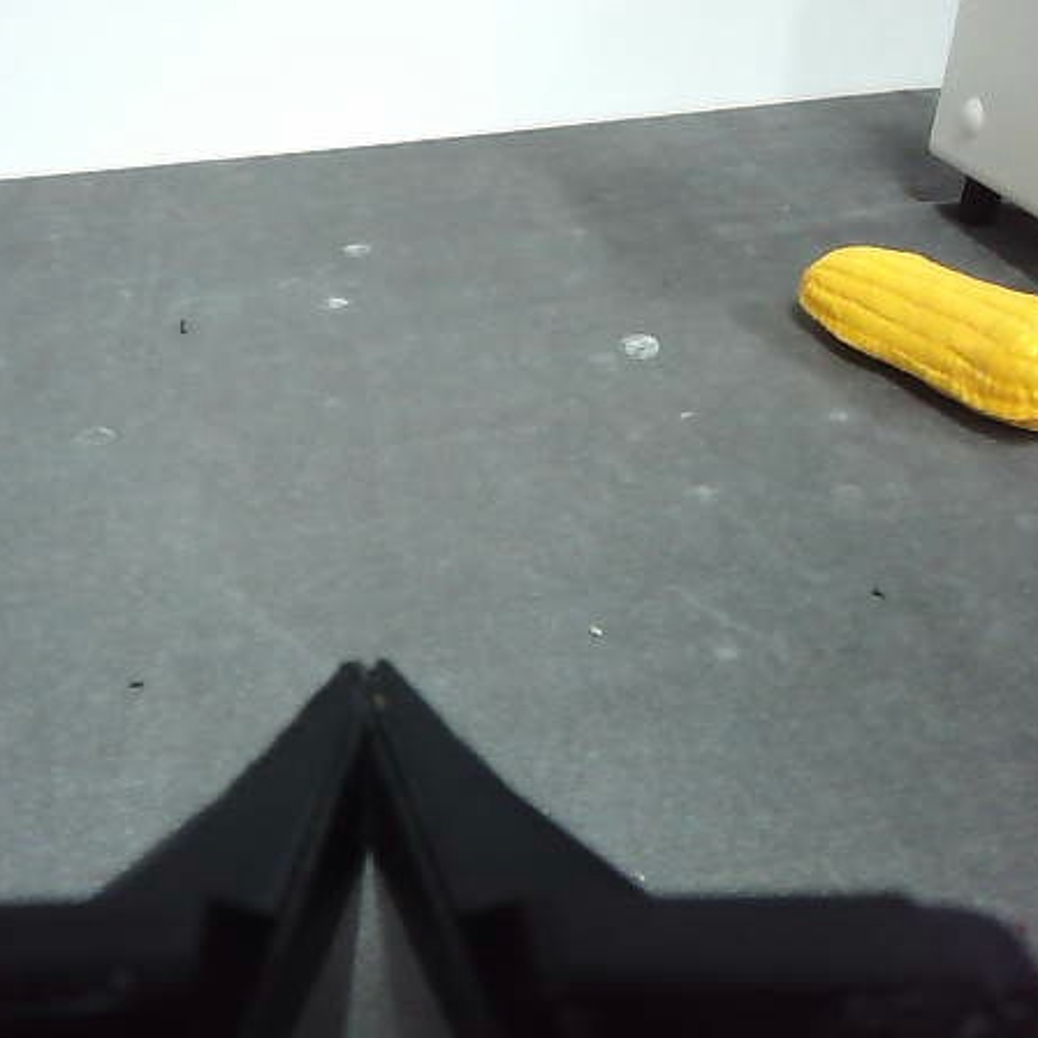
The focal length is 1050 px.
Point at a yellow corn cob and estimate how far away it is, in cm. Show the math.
Pixel: (948, 337)
Opposite edges: (930, 387), (967, 277)
Size in the image = √((967 − 930)² + (387 − 277)²) = 116 px
True size ≈ 4.3 cm
Distance from the camera = focal length × true size ÷ size in the image = 1050 × 4.3 ÷ 116 = 38.9 cm
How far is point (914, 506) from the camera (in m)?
0.342
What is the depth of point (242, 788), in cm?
9.6
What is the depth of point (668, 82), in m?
0.733
